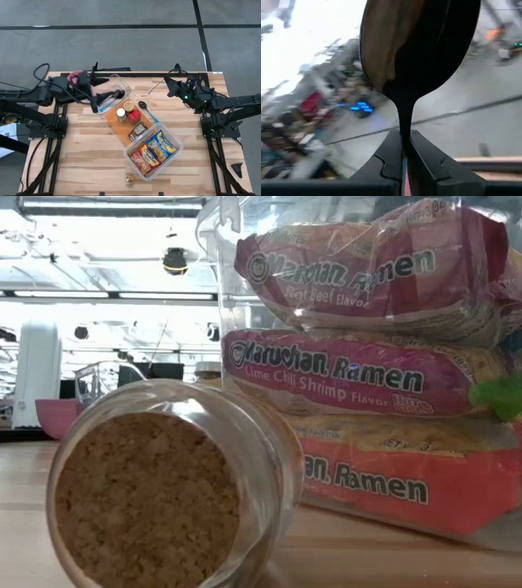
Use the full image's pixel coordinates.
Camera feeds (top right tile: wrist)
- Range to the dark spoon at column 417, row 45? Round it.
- Roughly 3 inches.
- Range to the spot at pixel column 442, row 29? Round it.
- Roughly 3 inches.
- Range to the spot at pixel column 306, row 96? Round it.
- Roughly 154 inches.
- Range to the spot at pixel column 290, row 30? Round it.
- Roughly 132 inches.
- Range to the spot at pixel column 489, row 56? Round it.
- Roughly 126 inches.
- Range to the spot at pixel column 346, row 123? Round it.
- Roughly 176 inches.
